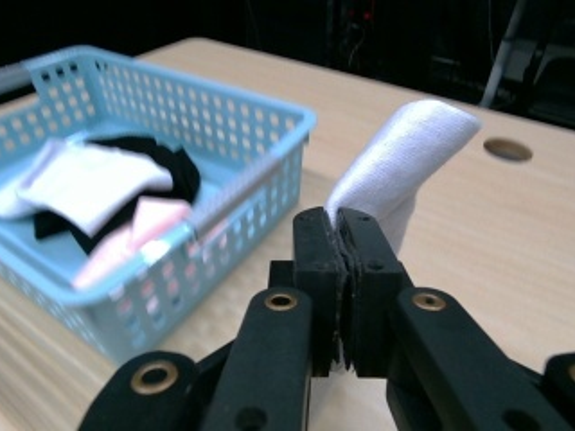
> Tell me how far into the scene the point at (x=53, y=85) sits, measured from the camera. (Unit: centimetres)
Roughly 39.6 cm
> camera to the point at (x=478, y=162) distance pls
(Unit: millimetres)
Roughly 391 mm
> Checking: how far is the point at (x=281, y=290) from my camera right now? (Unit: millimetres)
Roughly 76 mm
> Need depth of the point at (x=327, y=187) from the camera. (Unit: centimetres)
Roughly 36.0 cm
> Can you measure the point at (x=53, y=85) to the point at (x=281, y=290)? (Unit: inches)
Roughly 16.6 in
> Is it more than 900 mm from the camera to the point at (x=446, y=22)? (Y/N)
Y
